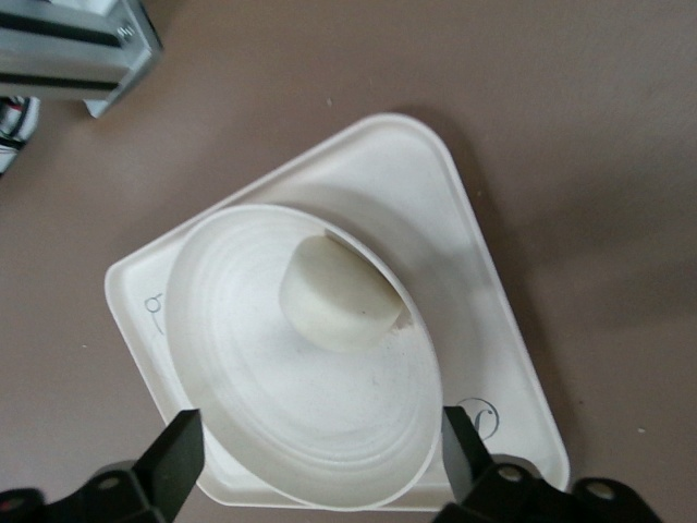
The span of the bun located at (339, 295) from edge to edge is 6.2cm.
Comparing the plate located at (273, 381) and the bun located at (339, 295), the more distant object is the plate.
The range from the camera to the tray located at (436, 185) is 20.7cm.
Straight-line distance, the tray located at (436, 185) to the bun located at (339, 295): 7.2cm.
